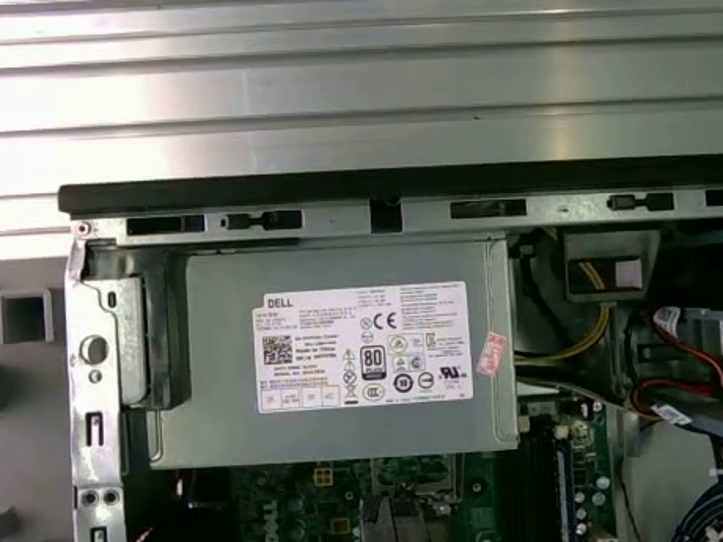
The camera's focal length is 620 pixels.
Can you see whether the power-supply box at pixel (338, 347) or the point at (126, 118) is farther from the camera?
A: the point at (126, 118)
B: the power-supply box at pixel (338, 347)
A: the point at (126, 118)
Kindly provide the distance between the point at (324, 7) and the power-supply box at pixel (338, 347).
A: 75.6 cm
B: 25.6 cm
C: 44.0 cm
B: 25.6 cm
For my depth test, please say which of the point at (87, 506) and the point at (554, 445) is the farther object.
A: the point at (554, 445)
B: the point at (87, 506)
A: the point at (554, 445)
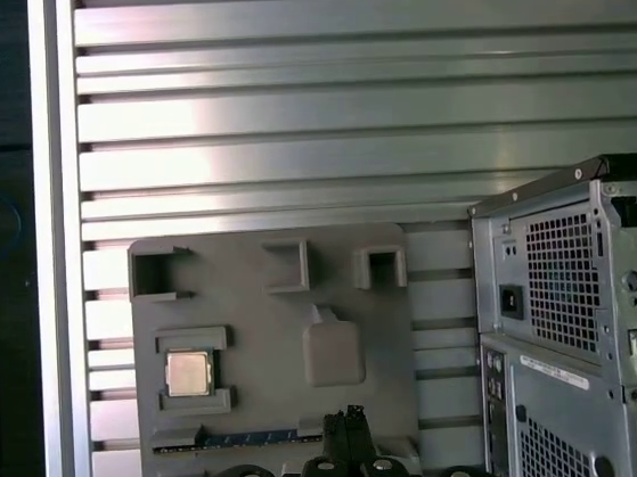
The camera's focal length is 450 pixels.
Kindly provide the distance between the cpu at pixel (188, 373) and the grey tray at pixel (376, 320).
A: 8.7 cm
B: 15.0 cm
C: 25.7 cm
B: 15.0 cm
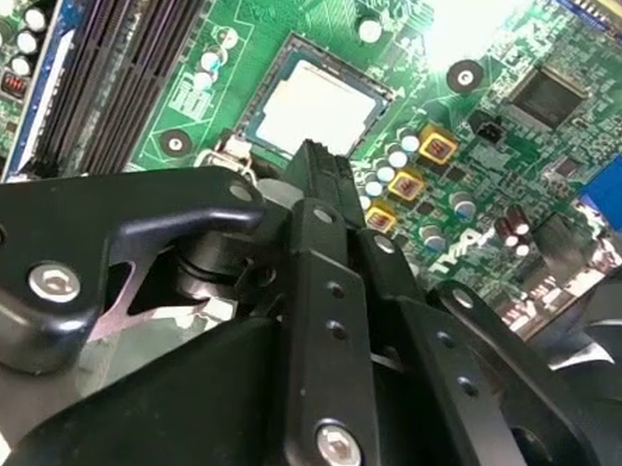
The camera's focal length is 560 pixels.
Kindly provide the distance between the cpu at pixel (315, 104) and the point at (257, 433).
A: 9.7 cm
B: 6.6 cm
C: 4.6 cm
D: 14.1 cm
D: 14.1 cm
